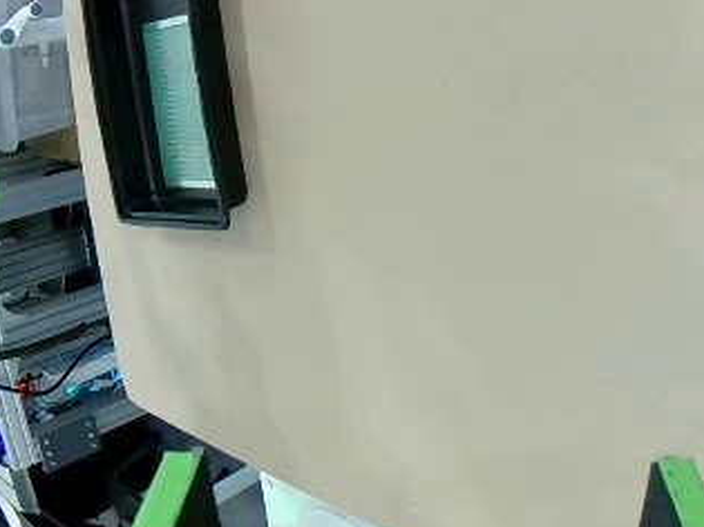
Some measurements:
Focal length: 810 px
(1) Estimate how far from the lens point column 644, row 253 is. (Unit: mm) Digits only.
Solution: 332
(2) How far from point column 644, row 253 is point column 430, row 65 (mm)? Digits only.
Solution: 139
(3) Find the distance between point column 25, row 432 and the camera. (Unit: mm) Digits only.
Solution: 1640
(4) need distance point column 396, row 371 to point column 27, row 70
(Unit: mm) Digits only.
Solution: 1468
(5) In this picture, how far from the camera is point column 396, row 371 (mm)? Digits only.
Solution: 464
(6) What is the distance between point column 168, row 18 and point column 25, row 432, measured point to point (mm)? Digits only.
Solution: 1375
